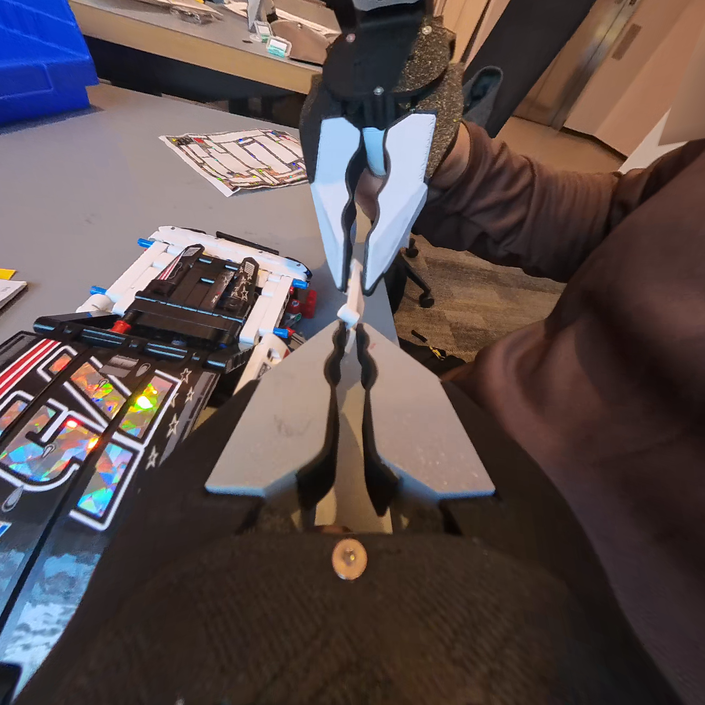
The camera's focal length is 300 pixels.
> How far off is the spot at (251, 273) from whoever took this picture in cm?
Roughly 18.2 cm.
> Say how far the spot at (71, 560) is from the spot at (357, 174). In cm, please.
It comes to 20.6 cm.
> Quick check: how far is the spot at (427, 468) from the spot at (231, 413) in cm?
I get 5.4 cm.
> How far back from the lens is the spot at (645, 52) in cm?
372.6 cm from the camera.
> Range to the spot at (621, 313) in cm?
It's roughly 16.6 cm from the lens.
